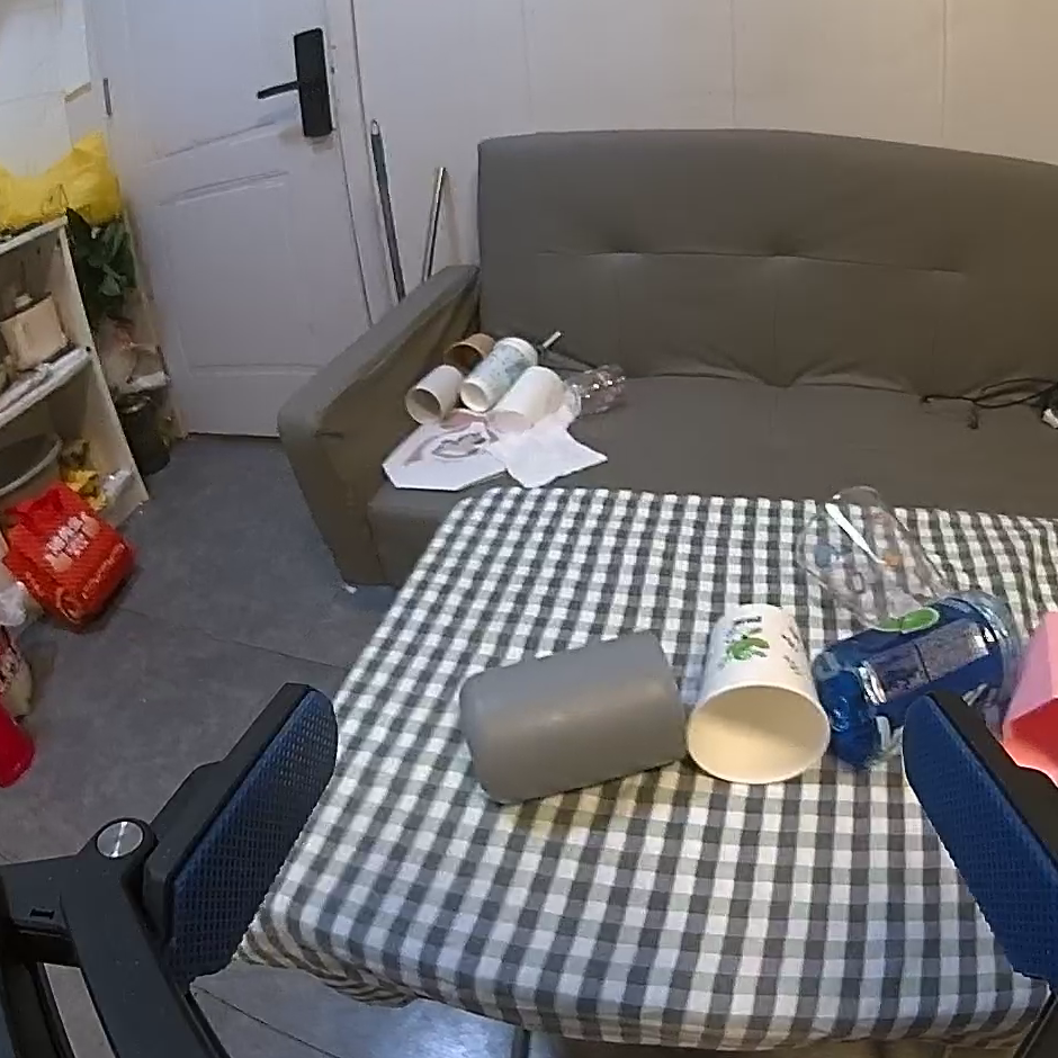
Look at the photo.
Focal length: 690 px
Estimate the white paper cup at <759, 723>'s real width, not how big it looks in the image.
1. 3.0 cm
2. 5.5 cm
2
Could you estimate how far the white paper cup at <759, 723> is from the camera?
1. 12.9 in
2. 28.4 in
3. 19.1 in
1
